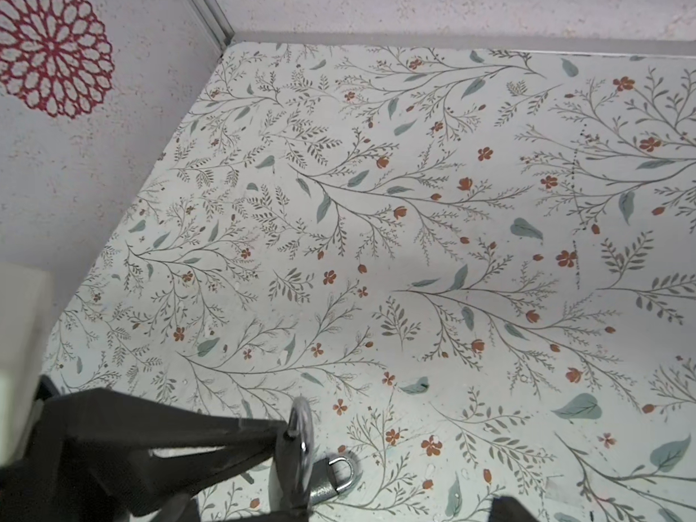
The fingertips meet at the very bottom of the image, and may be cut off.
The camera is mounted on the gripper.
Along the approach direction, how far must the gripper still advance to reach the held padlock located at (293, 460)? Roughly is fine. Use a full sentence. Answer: The remaining forward travel before the fingers are even with the held padlock located at (293, 460) is 4 centimeters.
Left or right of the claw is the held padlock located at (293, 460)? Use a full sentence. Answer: The held padlock located at (293, 460) lies to the gripper's left.
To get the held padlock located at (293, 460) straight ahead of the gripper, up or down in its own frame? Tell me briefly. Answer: It's down.
